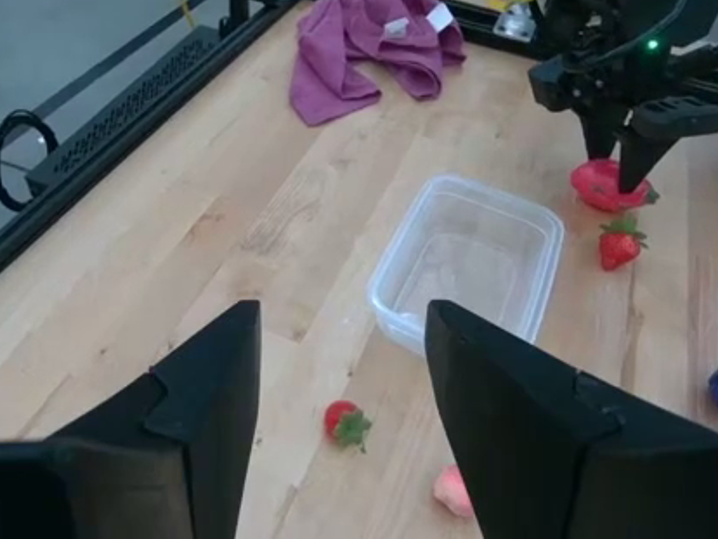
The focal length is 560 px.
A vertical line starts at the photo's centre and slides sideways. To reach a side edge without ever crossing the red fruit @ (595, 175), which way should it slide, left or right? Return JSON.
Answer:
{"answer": "left"}
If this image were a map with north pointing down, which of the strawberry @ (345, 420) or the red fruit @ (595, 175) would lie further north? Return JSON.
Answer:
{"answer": "the strawberry"}
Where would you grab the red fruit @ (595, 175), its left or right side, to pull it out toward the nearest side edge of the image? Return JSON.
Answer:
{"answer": "right"}
